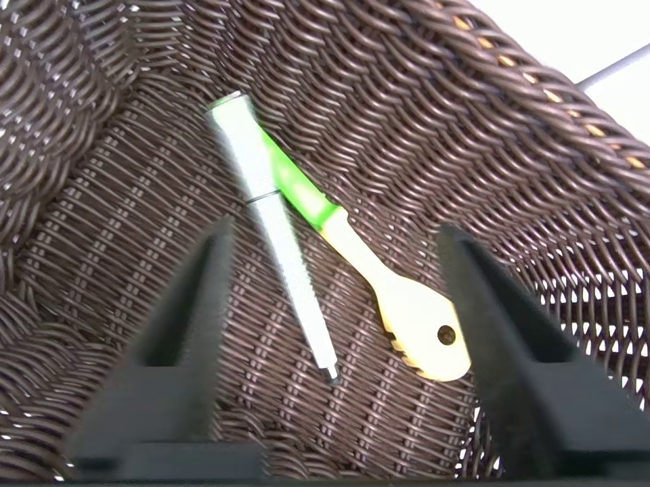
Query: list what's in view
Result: A white and silver pen-like marker, a spoon-shaped utensil with a green handle and a pale yellow head, a brown woven basket, and two dark gripper fingers.
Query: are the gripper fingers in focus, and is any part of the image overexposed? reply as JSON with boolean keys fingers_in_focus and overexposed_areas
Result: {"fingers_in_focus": false, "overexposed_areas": true}
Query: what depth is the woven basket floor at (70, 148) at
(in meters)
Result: 0.176 meters
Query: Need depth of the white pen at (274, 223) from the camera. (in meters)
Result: 0.196 meters
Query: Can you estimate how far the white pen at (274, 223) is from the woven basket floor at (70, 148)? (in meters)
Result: 0.091 meters
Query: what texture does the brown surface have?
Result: woven, wicker-like strands
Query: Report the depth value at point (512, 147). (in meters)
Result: 0.177 meters
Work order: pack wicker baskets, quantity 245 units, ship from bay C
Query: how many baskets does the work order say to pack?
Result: The work order says to pack 245 units.
